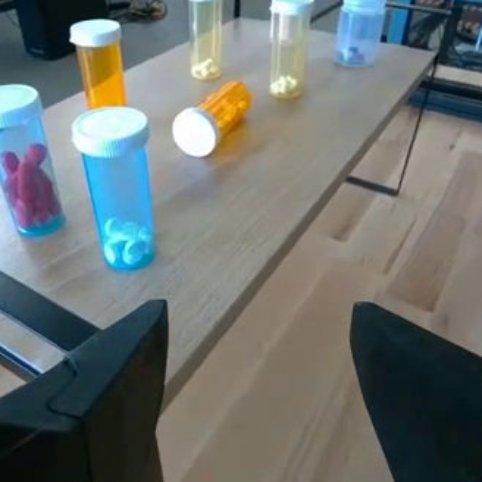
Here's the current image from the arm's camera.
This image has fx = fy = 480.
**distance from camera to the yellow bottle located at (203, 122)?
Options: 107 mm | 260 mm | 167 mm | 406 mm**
260 mm

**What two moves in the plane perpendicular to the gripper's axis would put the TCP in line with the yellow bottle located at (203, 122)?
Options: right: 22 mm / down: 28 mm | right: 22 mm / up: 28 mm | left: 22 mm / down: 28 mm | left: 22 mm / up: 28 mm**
left: 22 mm / up: 28 mm

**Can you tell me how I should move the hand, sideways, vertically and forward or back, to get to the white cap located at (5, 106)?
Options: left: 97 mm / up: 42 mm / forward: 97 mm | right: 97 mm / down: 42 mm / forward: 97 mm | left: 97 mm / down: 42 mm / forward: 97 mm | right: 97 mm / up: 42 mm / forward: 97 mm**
left: 97 mm / up: 42 mm / forward: 97 mm

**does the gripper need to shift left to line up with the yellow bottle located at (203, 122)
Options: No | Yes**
Yes

